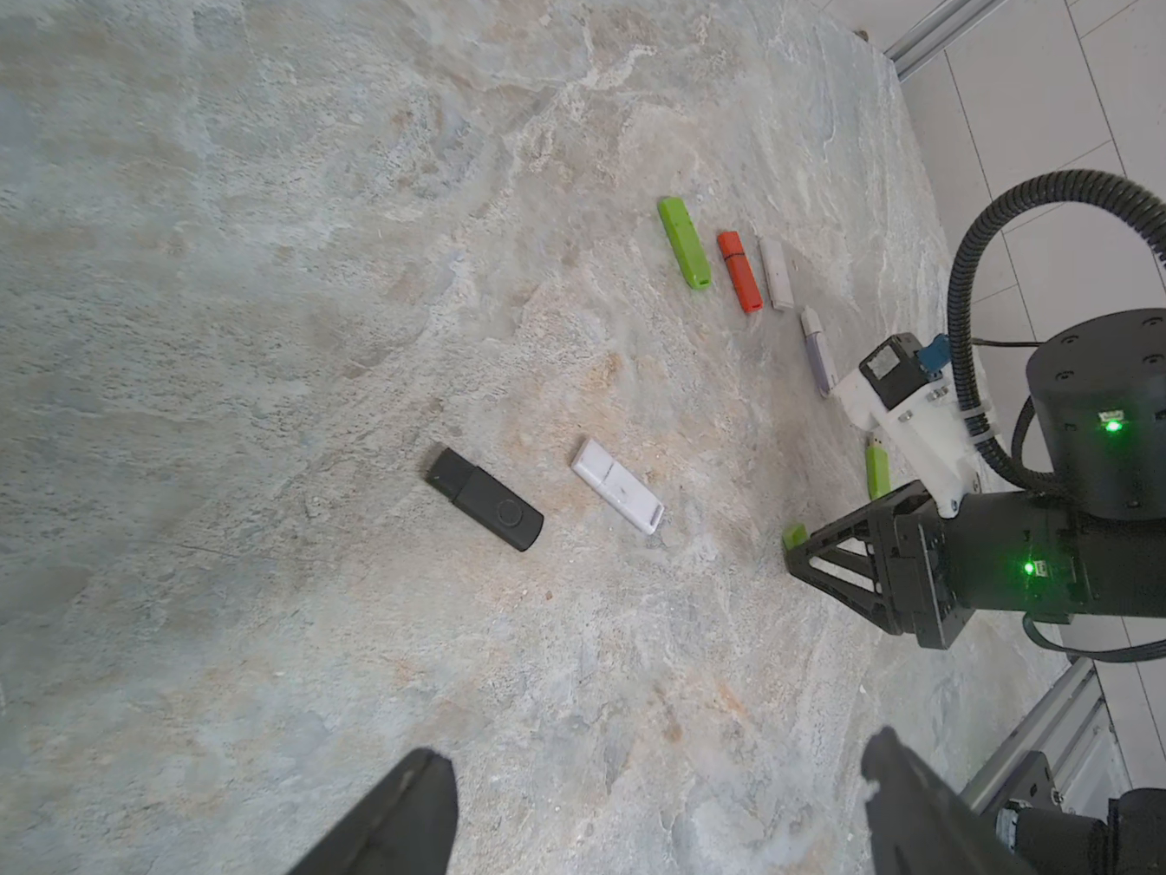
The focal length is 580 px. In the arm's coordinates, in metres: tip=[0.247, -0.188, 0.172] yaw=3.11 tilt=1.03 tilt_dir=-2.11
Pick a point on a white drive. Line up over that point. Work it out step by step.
White drive: at (598, 469)
Going straight down, the gripper lands at: (387, 721)
Error right in the image ≈ 0.078 m
Error up in the image ≈ 0.102 m
Image right, in the arm's axes = (cos(yaw), sin(yaw)) = (cos(3.11), sin(3.11)) = (-1.000, 0.032)
Image up, in the arm's axes = (-sin(yaw), cos(yaw)) = (-0.032, -1.000)
Move = error right × image right + error up × image up = 0.078 × (-1.000, 0.032) + 0.102 × (-0.032, -1.000) = (-0.081, -0.100) m
Goal = tip + move = (0.247, -0.188) + (-0.081, -0.100) = (0.166, -0.288) m
Distance to move = √((-0.081)² + (-0.100)²) = 0.129 m
Lined up already (within 0.02 m)? 0.129 ≥ 0.02, so no
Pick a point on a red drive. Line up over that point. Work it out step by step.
Red drive: at (743, 277)
Going straight down, the gripper lands at: (387, 721)
Error right in the image ≈ 0.184 m
Error up in the image ≈ 0.251 m
Image right, in the arm's axes = (cos(yaw), sin(yaw)) = (cos(3.11), sin(3.11)) = (-1.000, 0.032)
Image up, in the arm's axes = (-sin(yaw), cos(yaw)) = (-0.032, -1.000)
Move = error right × image right + error up × image up = 0.184 × (-1.000, 0.032) + 0.251 × (-0.032, -1.000) = (-0.192, -0.245) m
Goal = tip + move = (0.247, -0.188) + (-0.192, -0.245) = (0.055, -0.433) m
Distance to move = √((-0.192)² + (-0.245)²) = 0.311 m
Lined up already (within 0.02 m)? 0.311 ≥ 0.02, so no
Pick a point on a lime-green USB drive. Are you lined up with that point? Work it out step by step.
Lime-green USB drive: at (680, 227)
Going straight down, the gripper lands at: (387, 721)
Error right in the image ≈ 0.127 m
Error up in the image ≈ 0.260 m
Image right, in the arm's axes = (cos(yaw), sin(yaw)) = (cos(3.11), sin(3.11)) = (-1.000, 0.032)
Image up, in the arm's axes = (-sin(yaw), cos(yaw)) = (-0.032, -1.000)
Move = error right × image right + error up × image up = 0.127 × (-1.000, 0.032) + 0.260 × (-0.032, -1.000) = (-0.135, -0.256) m
Goal = tip + move = (0.247, -0.188) + (-0.135, -0.256) = (0.112, -0.444) m
Distance to move = √((-0.135)² + (-0.256)²) = 0.289 m
Lined up (within 0.02 m)? 0.289 ≥ 0.02, so no
